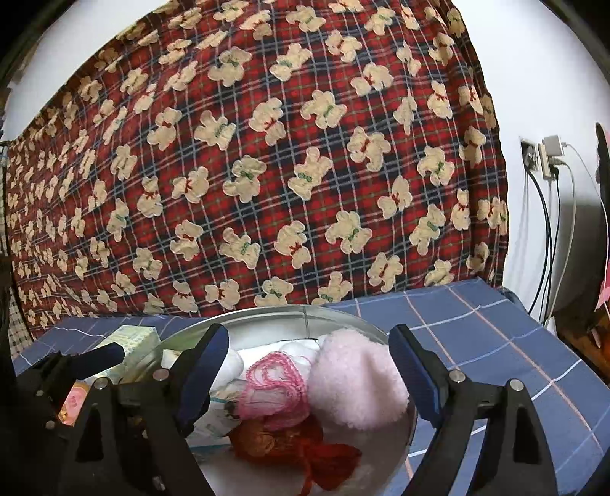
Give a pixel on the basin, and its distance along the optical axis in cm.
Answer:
(305, 311), 28.5 cm

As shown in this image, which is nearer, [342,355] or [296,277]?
[342,355]

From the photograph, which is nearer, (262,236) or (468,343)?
(468,343)

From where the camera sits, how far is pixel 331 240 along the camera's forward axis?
1.279 ft

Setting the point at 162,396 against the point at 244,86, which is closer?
the point at 162,396

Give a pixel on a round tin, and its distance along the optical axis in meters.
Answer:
(403,438), 0.101 meters

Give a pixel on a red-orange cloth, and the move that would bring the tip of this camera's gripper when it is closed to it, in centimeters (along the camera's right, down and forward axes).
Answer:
(305,446), offset (-0.3, 8.1, -1.3)

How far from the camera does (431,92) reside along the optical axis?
30.5cm

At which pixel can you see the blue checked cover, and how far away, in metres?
(477, 332), 0.251 metres

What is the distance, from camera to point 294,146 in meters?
0.345

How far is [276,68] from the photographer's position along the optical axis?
11.60 inches

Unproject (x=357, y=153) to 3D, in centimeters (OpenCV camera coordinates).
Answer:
(8.0, -17.5, 34.2)

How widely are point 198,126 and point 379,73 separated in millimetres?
321

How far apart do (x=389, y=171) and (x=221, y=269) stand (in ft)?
1.106

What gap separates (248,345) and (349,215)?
25.2 cm

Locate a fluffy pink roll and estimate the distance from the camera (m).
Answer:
(355, 385), 0.129 m

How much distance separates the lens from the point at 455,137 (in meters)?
0.326

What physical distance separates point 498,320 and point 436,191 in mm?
242

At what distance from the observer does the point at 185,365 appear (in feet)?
0.250

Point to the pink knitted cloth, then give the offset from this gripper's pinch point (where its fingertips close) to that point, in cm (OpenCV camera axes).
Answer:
(275,389), offset (-2.4, 5.1, 1.5)

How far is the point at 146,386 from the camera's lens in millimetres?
60

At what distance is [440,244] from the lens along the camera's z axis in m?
0.385

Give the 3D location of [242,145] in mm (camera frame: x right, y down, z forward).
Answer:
(-104, -187, 333)
